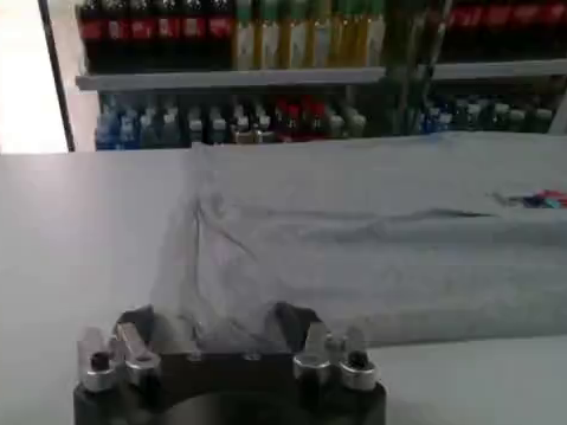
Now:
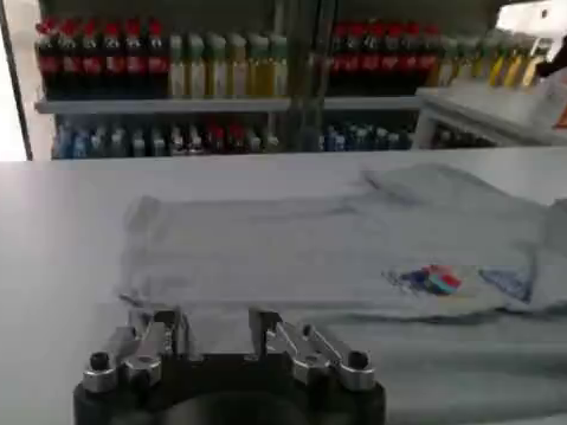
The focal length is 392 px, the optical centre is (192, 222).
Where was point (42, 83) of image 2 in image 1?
[83, 53]
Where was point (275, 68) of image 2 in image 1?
[368, 26]
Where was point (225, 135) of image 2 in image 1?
[299, 114]
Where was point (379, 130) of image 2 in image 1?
[498, 106]
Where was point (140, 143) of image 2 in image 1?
[197, 125]
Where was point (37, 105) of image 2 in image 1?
[78, 81]
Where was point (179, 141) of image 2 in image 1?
[243, 121]
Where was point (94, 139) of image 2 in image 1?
[143, 119]
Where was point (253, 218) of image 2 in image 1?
[460, 268]
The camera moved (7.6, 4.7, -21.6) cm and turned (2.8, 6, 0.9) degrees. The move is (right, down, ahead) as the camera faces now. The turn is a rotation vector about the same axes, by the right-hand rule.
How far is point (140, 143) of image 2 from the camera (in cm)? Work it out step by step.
In image 1: (197, 125)
Lens distortion: small
With the camera's turn undone = (197, 125) rotated by (-2.8, -6, -0.9) degrees = (155, 145)
Shift in x = 155 - 140 = 15 px
Pixels from centre = 155 - 192 = -37 px
Depth = (focal length * move right - pixels from centre * move ahead) / shift = (392 * 7.6 - (-37) * (-21.6)) / 15 = (2979.2 - 799.2) / 15 = 2180 / 15 = 145.3 cm
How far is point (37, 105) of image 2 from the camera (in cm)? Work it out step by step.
In image 1: (78, 81)
Lens distortion: small
With the camera's turn undone = (78, 81) rotated by (-2.8, -6, -0.9) degrees = (32, 100)
Shift in x = 32 - 37 = -5 px, too small to triangulate
Estimated depth: about 132.6 cm
